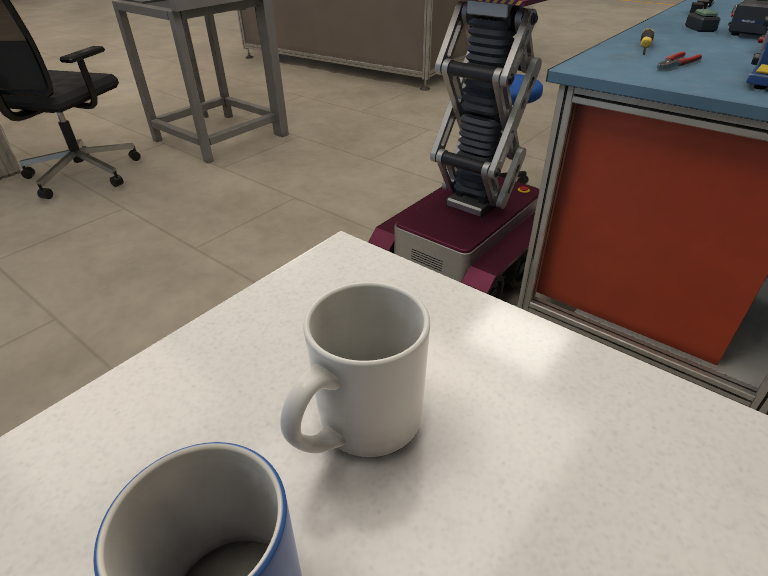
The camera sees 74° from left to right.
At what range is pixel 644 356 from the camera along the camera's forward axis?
4.821ft

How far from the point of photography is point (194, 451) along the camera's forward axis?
24.8 centimetres

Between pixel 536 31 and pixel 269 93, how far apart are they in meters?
3.90

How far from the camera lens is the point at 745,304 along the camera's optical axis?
4.197 ft

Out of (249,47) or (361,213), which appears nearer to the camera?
(361,213)

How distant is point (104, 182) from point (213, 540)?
2957 millimetres

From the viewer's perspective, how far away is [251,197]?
8.590 ft

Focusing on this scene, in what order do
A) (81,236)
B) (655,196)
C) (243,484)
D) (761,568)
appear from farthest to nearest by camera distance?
(81,236) → (655,196) → (761,568) → (243,484)

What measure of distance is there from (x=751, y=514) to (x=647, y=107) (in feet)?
3.51

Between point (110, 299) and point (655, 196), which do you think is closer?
point (655, 196)

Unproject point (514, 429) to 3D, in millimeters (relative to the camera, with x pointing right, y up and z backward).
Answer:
(95, -103, -369)

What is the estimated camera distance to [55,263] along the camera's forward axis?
2.16 m

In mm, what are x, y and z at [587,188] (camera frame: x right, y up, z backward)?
(557, 272, -1393)

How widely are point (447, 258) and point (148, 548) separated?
156.6 cm

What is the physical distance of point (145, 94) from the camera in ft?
10.02

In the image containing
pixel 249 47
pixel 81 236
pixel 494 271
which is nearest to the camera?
pixel 494 271

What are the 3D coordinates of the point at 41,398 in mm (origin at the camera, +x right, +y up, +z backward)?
(-1059, -342, -1576)

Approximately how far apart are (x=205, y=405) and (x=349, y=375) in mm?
154

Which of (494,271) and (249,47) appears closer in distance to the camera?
(494,271)

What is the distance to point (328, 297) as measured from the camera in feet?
1.13

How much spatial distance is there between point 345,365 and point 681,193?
4.087 feet

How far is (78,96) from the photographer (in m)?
2.47

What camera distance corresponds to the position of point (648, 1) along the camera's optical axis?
7.18 metres
